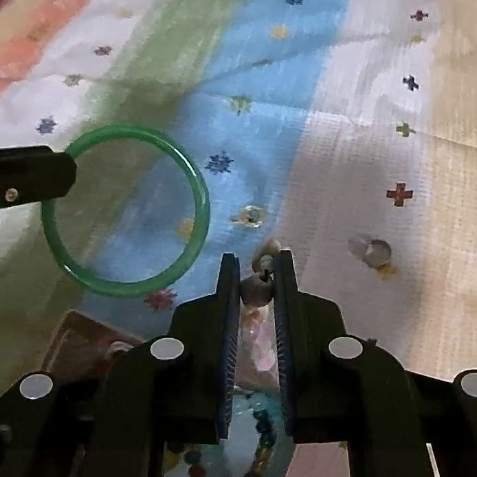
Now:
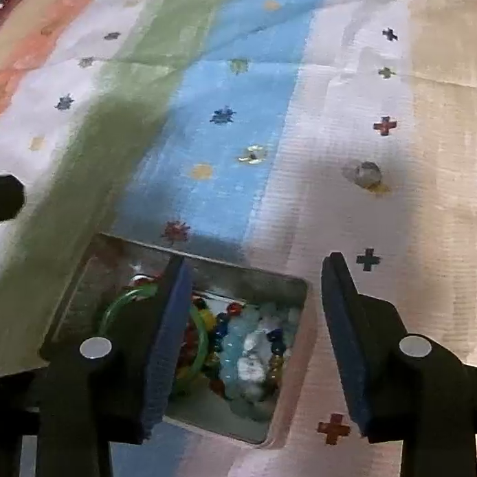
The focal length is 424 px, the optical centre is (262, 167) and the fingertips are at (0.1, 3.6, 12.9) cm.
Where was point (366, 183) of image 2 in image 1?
[374, 263]
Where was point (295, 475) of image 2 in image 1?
out of view
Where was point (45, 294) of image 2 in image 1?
[14, 353]
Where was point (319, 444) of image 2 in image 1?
out of view
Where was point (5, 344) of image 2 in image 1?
out of view
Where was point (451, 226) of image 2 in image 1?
[460, 316]
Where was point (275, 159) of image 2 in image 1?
[274, 224]
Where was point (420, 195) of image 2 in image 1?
[430, 280]
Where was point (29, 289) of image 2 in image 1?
out of view
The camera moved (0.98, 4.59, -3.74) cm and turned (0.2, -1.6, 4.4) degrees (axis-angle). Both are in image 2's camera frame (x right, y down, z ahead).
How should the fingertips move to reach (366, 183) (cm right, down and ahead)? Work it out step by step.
In image 1: (374, 263)
Lens distortion: small
With the camera's turn undone = (374, 263) rotated by (-0.2, 1.6, -4.4) degrees = (394, 256)
Disparity in y = 256 - 183 = 73 px
Pixels from centre = 256 - 167 = 89 px
Depth = (focal length * move down - pixels from centre * move ahead) / disparity = (424 * 4.59 - 89 * (-3.74)) / 73 = (1946.16 - (-332.86)) / 73 = 2279.02 / 73 = 31.2 cm
Right of the camera = (x - centre x) * depth / focal length = (366 - 262) * 31.2 / 424 = 7.7 cm
Down from the camera = (y - centre y) * depth / focal length = (183 - 167) * 31.2 / 424 = 1.2 cm
From the fingertips = (right, down, depth) - fingertips = (7.7, 1.2, 31.2) - (0.1, 3.6, 12.9) = (7.6, -2.4, 18.3) cm
Between the fingers? no
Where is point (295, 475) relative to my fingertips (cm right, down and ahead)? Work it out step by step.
In image 1: out of view, so can't triangulate
Depth: about 19.4 cm
Right of the camera: about 1.9 cm
Down from the camera: about 17.6 cm
From the fingertips = (right, down, depth) - fingertips = (1.9, 17.6, 19.4) - (0.1, 3.6, 12.9) = (1.8, 14.0, 6.5) cm
Between the fingers? no
